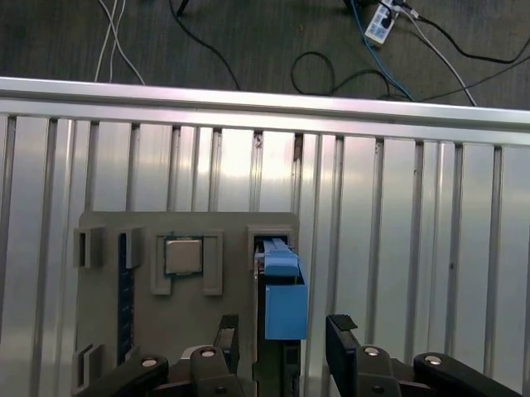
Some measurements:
(1) How about the square chip, does it exceed 2.2 cm across?
Options: Yes | No
Solution: Yes
(2) Which is at less depth: the square chip or the blue bracket?
Options: the blue bracket | the square chip
Solution: the blue bracket
